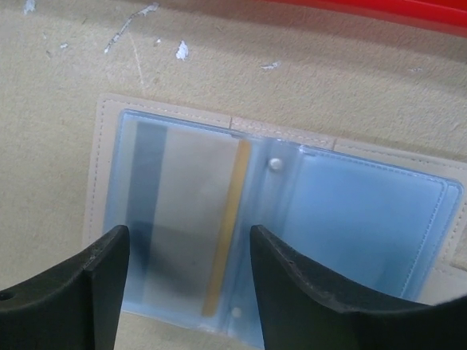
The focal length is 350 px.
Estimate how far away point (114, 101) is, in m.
0.153
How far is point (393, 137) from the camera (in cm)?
13.8
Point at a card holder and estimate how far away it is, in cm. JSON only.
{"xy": [206, 179], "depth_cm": 15.4}
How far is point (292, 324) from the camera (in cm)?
8.9
